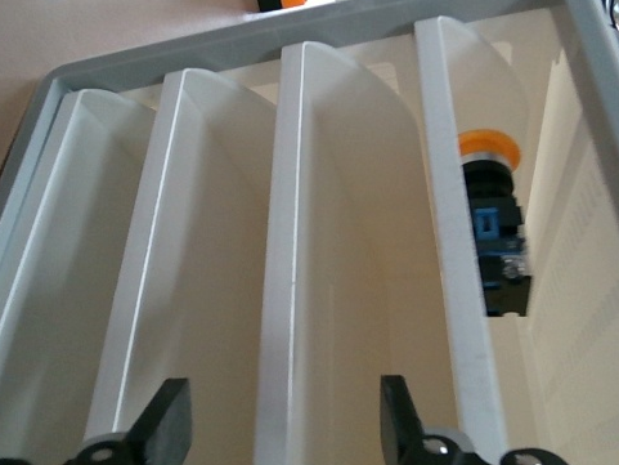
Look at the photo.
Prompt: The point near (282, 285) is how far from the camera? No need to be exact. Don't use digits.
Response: Seven inches.

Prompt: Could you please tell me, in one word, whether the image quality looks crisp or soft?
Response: Soft

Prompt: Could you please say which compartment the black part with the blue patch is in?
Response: It is in the rightmost compartment of the container.

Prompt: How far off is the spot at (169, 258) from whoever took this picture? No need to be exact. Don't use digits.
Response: Nine inches.

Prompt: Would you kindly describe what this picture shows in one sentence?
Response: A pale, divided container with a grey rim is seen from above, with a black push-button-like part with an orange top in its rightmost compartment and dark gripper fingers at the bottom edge.

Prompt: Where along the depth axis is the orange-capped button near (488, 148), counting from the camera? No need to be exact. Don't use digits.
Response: Nine inches.

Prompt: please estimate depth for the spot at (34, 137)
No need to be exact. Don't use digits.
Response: Ten inches.

